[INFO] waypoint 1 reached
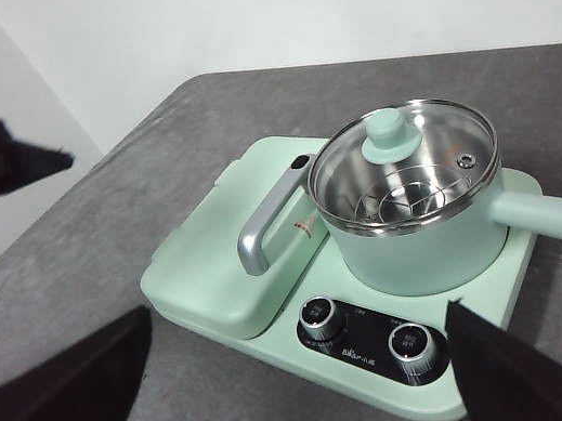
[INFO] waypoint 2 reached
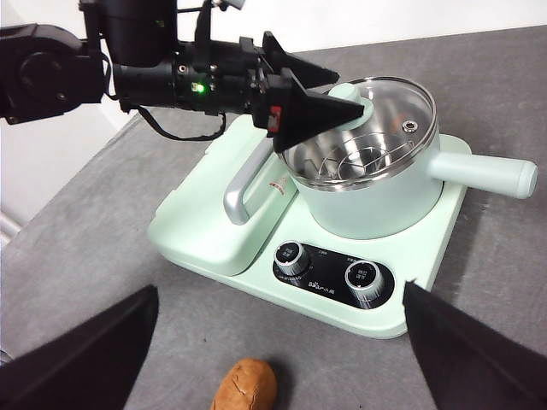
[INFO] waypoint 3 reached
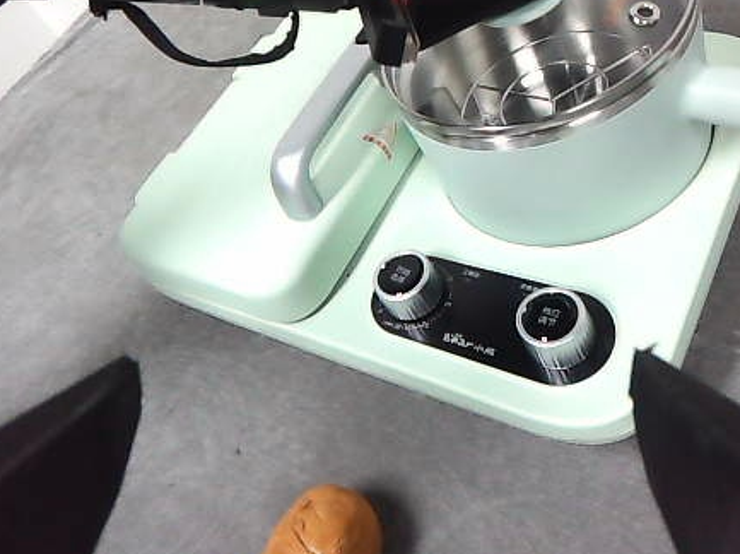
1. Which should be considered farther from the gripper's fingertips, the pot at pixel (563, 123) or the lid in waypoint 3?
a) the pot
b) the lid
b) the lid
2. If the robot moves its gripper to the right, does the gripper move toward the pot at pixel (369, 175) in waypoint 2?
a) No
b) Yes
b) Yes
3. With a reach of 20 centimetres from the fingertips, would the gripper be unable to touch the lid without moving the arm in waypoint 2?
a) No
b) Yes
b) Yes
